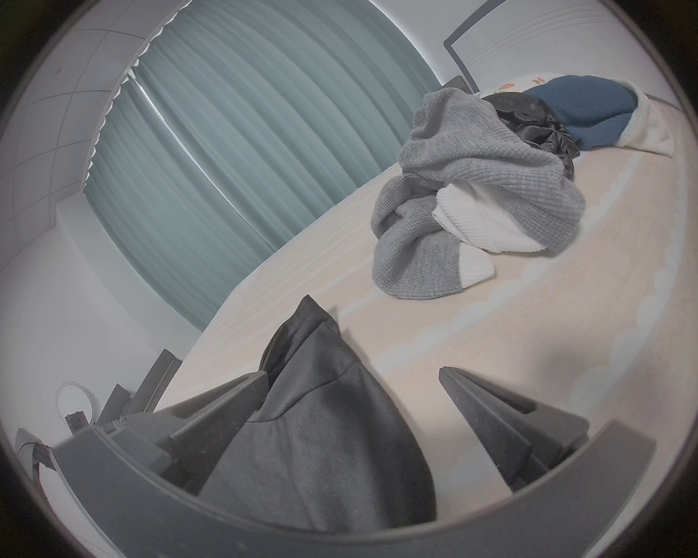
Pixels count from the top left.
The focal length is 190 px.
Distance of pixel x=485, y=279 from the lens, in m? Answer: 0.113 m
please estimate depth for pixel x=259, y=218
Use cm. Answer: 128.6 cm
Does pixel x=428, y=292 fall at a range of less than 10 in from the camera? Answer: yes
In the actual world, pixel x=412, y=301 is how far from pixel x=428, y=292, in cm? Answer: 1.6 cm
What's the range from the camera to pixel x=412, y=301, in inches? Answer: 5.7 in
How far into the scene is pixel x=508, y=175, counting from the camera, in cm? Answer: 8.5 cm
